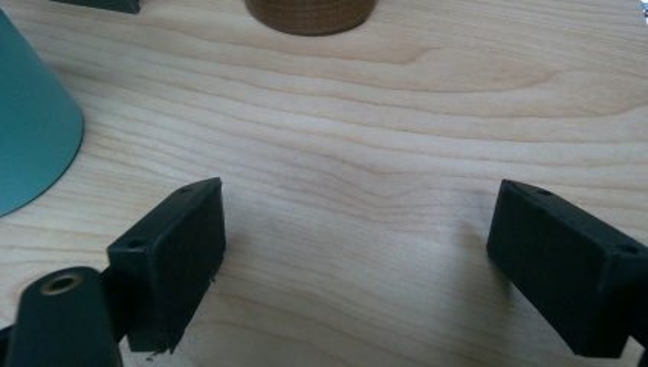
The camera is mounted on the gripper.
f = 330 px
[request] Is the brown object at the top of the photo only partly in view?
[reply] Yes, the brown object is cut off by the top edge of the photo.
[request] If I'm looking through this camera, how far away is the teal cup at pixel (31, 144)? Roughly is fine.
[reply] 10 centimetres
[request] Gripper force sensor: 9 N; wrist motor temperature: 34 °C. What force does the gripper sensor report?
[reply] The gripper force sensor reports 9 N.
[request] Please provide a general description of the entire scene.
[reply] The two dark jaws of a gripper are held apart above a light wooden surface, with nothing between them. A smooth teal object with a curved edge is partly visible on the left, and the lower part of a round brown object appears at the top. A small part of a dark object is also visible near the top left corner.
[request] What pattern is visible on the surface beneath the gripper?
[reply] The surface shows a pale wood grain with wavy, roughly horizontal lines.
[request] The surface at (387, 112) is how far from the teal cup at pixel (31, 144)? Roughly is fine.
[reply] 12 centimetres
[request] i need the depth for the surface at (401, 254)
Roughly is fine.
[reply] 10 centimetres
